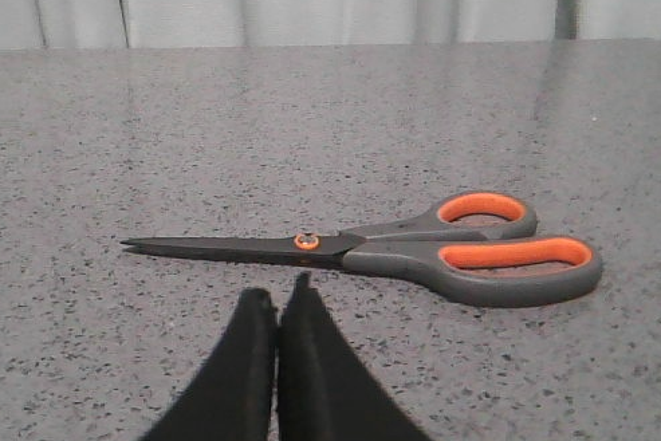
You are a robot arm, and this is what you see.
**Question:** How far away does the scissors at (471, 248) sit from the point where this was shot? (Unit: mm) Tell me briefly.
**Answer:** 281 mm or so.

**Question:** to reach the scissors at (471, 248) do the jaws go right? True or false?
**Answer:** true

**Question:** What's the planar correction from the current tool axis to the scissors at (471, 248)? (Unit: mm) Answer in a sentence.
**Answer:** Move 84 mm right and 67 mm down.

